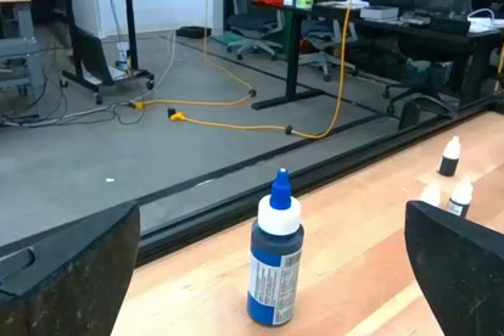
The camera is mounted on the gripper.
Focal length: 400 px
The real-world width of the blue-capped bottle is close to 0.032m.
